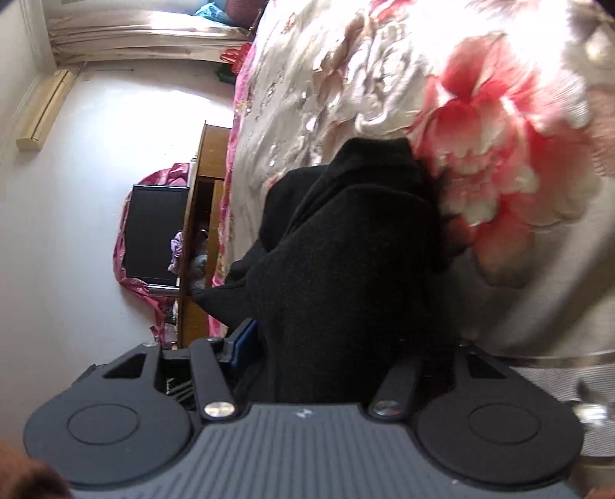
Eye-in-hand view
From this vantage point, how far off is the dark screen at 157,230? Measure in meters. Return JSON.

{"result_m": 1.586}

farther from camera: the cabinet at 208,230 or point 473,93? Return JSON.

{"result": "cabinet at 208,230"}

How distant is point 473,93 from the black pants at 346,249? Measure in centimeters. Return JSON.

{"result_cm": 8.7}

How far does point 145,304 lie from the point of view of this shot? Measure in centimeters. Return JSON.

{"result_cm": 158.5}

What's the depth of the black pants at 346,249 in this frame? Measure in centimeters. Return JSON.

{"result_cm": 9.2}

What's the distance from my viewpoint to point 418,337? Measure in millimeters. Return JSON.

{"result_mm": 92}

